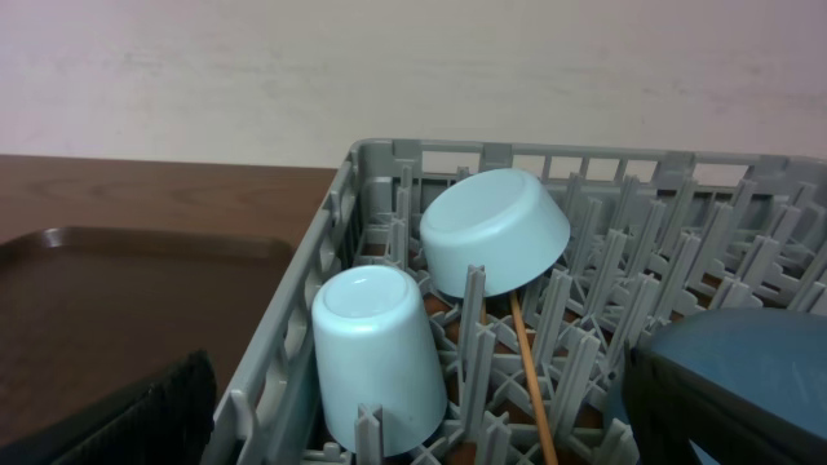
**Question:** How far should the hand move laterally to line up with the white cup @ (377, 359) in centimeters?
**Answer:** Left 1.5 centimetres.

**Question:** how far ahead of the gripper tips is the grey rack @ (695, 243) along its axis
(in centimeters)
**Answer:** 20.5 centimetres.

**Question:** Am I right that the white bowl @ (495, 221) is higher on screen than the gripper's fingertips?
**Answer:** Yes.

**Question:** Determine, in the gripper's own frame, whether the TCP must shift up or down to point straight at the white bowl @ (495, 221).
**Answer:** Down.

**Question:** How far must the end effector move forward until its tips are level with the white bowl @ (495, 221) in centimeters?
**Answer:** 18.7 centimetres.

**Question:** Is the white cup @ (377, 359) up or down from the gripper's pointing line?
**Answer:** Down.

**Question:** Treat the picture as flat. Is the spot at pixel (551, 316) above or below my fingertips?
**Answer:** Above.

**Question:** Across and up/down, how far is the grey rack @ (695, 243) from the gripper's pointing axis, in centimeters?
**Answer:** Right 20.9 centimetres, then down 6.5 centimetres.

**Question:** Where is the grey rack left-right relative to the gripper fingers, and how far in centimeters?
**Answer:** Right 20.9 centimetres.

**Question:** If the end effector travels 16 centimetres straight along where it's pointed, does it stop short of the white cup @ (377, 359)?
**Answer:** No.

